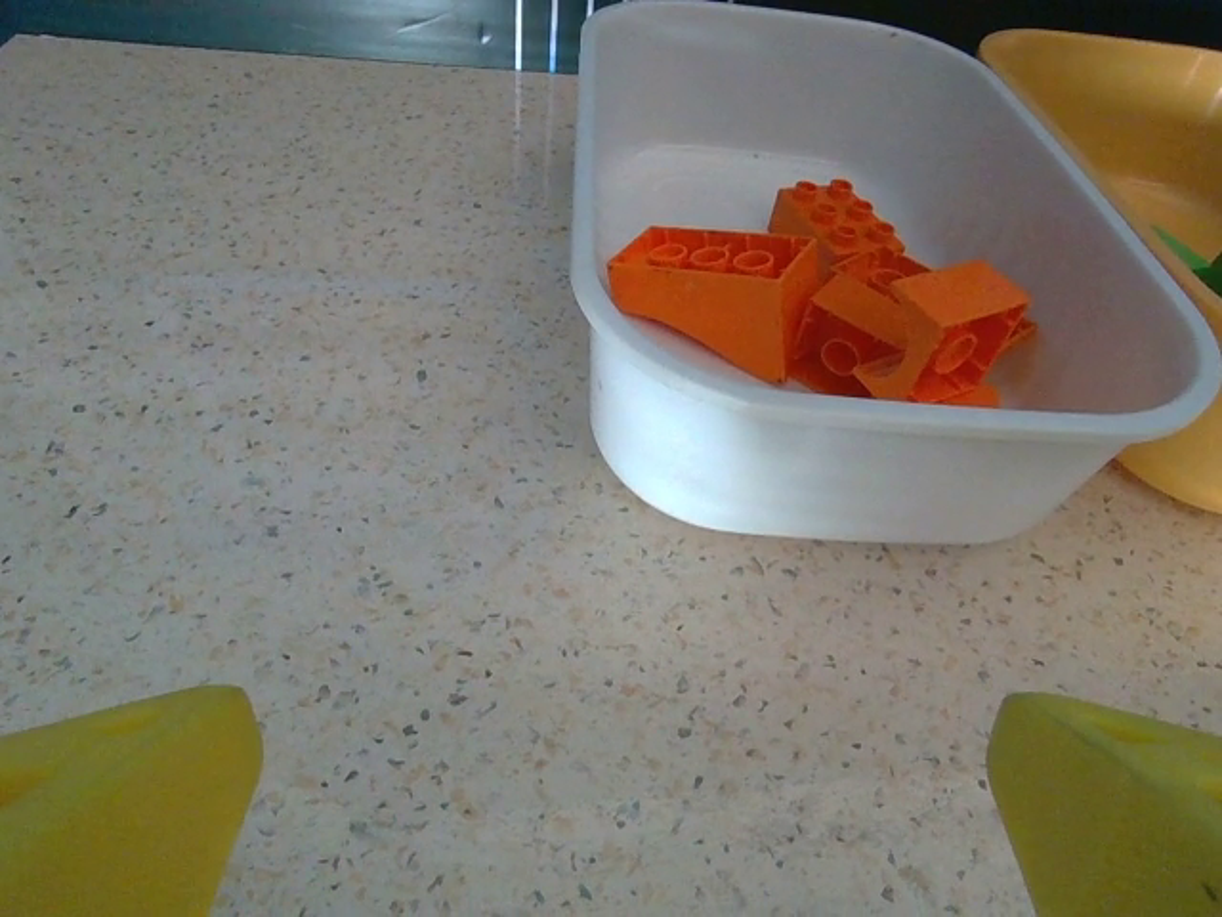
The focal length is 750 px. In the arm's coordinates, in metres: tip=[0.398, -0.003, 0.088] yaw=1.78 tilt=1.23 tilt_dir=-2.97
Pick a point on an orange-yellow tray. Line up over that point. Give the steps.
Orange-yellow tray: at (1131, 106)
Going straight down, the gripper lands at: (576, 887)
Error right in the image: about 0.246 m
Error up in the image: about 0.328 m
Image right, in the arm's axes = (cos(yaw), sin(yaw)) = (cos(1.78), sin(1.78)) = (-0.208, 0.978)
Image up, in the arm's axes = (-sin(yaw), cos(yaw)) = (-0.978, -0.208)
Move = error right * image right + error up * image up = 0.246 * (-0.208, 0.978) + 0.328 * (-0.978, -0.208) = (-0.372, 0.172) m
New position = tip + move = (0.398, -0.003) + (-0.372, 0.172) = (0.026, 0.169) m
Distance to move = sqrt((-0.372)^2 + 0.172^2) = 0.410 m
Lined up already (within 0.02 m)? 0.410 >= 0.02, so no
